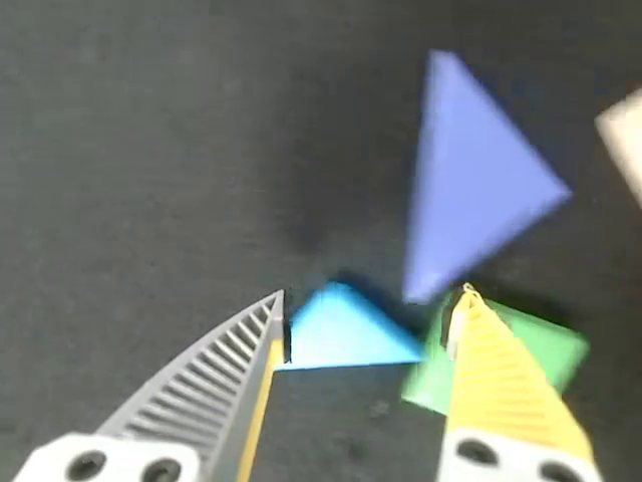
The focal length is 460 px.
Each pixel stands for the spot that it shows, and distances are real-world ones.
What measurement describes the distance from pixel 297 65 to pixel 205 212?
0.05 meters

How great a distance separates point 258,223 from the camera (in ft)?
0.43

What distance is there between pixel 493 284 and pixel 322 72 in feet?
0.24

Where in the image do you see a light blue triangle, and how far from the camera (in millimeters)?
(341,333), 127 millimeters

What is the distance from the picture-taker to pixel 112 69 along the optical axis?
0.12 metres

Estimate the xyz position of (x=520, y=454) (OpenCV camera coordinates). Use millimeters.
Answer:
(32, 34, 71)

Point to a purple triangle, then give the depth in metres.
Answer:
(472, 201), 0.113 metres

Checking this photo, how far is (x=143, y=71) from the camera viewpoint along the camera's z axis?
123 mm

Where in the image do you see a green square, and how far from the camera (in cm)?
[550, 345], 11.9 cm

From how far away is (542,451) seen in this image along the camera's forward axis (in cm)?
7.2

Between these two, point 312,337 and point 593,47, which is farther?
point 312,337

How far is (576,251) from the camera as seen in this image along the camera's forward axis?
119 mm

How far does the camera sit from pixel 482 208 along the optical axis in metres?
0.11

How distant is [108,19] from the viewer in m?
0.12

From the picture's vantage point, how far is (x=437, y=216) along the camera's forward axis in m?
0.12

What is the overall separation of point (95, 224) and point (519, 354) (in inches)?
4.74

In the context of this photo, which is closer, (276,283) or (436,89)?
(436,89)

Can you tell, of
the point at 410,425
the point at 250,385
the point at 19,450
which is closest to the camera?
the point at 250,385

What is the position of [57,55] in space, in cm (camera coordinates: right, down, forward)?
(-7.0, -4.9, 12.6)

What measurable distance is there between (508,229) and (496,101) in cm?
3.2
